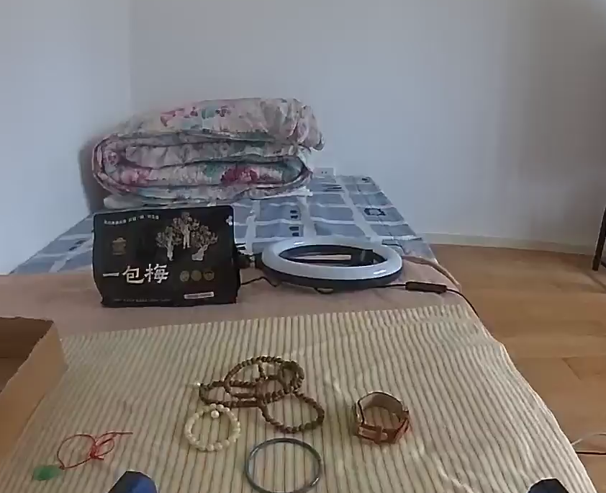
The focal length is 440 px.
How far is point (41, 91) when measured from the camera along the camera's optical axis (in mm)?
1052

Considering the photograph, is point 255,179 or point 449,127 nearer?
point 255,179

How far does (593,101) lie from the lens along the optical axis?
174.1 cm

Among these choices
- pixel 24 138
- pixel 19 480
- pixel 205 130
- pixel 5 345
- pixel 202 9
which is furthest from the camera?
pixel 202 9

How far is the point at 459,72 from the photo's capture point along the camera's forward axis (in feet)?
5.725

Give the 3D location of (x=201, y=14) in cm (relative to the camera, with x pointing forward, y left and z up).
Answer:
(165.4, 43.2, 99.8)

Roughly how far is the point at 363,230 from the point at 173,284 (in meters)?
0.577

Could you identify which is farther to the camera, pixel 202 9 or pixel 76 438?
pixel 202 9

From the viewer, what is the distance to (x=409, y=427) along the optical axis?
0.397 metres

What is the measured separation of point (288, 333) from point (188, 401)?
0.587ft

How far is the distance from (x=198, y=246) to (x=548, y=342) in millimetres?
1075

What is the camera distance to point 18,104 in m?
0.945

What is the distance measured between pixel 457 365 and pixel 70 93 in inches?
53.07

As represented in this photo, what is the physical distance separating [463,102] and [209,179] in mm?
1135

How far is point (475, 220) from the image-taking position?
6.464 feet

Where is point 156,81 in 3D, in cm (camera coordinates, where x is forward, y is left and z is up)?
(174.2, 62.2, 73.1)

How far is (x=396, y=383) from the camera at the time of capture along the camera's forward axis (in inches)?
18.61

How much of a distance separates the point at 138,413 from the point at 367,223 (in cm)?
86.6

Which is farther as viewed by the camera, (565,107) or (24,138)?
(565,107)

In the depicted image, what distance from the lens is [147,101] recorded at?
1.769m

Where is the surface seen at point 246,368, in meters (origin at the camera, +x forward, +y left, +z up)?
(0.503, 0.067, -0.141)

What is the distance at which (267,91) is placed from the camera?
5.830 feet

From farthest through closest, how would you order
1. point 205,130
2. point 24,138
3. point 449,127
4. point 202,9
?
1. point 449,127
2. point 202,9
3. point 205,130
4. point 24,138
